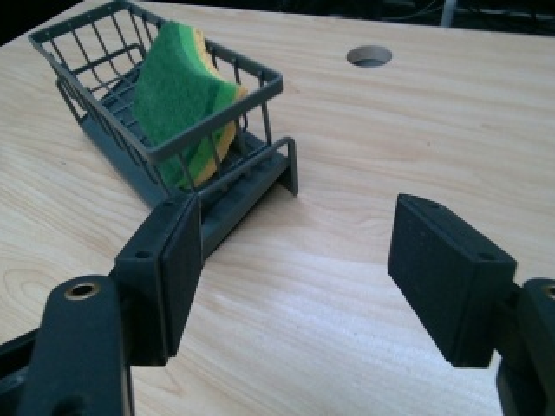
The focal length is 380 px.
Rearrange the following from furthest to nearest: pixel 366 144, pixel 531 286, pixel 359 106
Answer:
pixel 359 106
pixel 366 144
pixel 531 286

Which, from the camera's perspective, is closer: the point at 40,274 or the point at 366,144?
the point at 40,274

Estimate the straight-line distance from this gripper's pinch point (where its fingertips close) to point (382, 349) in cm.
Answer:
13.5

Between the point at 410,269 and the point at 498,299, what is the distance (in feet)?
0.076

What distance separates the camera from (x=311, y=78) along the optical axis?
0.403m

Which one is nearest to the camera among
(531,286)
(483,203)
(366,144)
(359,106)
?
(531,286)

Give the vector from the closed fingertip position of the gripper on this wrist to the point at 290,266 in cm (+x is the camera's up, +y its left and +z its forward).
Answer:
(-3.2, -0.3, 14.1)

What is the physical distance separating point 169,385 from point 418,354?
0.462ft

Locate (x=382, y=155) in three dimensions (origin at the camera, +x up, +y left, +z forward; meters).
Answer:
(0.044, -0.086, 0.313)

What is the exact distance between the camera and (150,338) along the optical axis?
7.4cm

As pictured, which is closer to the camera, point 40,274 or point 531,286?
point 531,286

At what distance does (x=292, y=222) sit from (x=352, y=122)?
127 millimetres

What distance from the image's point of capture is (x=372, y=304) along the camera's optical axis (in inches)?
9.06

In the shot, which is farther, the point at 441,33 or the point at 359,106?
the point at 441,33

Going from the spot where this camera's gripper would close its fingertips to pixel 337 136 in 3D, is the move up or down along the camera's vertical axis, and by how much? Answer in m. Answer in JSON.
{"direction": "up", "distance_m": 0.070}

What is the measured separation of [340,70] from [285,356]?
1.014 ft

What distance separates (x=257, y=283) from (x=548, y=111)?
28.9 centimetres

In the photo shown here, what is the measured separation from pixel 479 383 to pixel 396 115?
0.231m

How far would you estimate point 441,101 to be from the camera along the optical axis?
13.82 inches

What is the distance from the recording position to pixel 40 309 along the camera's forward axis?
25.3 cm

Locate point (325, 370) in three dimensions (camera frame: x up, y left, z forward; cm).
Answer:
(-9.0, -2.6, 20.9)

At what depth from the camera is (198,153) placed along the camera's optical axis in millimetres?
221

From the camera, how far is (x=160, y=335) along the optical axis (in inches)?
2.89

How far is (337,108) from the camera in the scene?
363 millimetres

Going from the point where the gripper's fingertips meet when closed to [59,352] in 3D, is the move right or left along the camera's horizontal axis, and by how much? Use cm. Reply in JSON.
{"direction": "left", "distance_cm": 3.6}

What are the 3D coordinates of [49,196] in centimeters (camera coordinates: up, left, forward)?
(1.0, 20.3, 32.7)

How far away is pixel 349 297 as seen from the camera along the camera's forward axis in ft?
0.771
